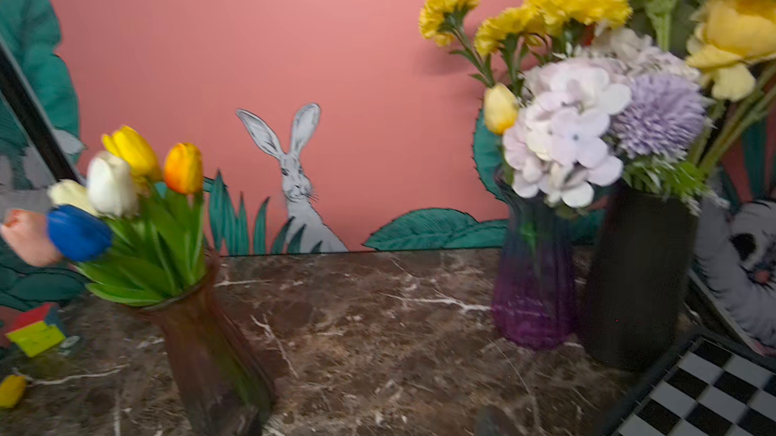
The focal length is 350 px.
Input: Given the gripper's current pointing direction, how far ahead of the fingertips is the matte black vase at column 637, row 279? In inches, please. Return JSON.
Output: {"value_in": 9.5}
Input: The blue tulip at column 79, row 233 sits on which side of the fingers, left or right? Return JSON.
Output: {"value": "left"}
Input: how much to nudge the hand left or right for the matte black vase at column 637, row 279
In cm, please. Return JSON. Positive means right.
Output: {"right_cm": 28.3}
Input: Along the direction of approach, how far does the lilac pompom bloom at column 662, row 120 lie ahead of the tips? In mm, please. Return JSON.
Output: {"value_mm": 194}
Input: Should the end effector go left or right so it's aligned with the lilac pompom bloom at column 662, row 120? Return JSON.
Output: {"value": "right"}
